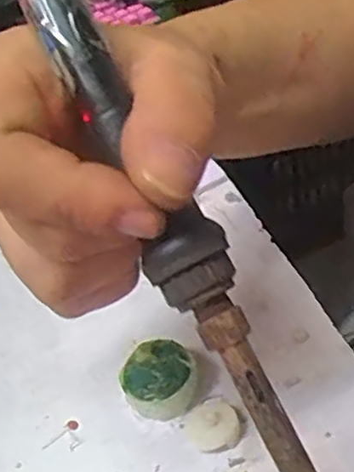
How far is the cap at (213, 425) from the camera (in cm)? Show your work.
Opposite edges: (183, 426), (244, 426)
Real size ≈ 2.6 cm
Apparent size = 244 - 183 = 61 px
Focal length ≈ 680 px
Distance from the camera = focal length · real size / apparent size = 680 · 2.6 / 61 = 29.0 cm
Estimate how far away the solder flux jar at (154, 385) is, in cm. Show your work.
Opposite edges: (158, 338), (158, 421)
Real size ≈ 3.7 cm
Apparent size = 421 - 338 = 83 px
Distance from the camera = focal length · real size / apparent size = 680 · 3.7 / 83 = 30.3 cm
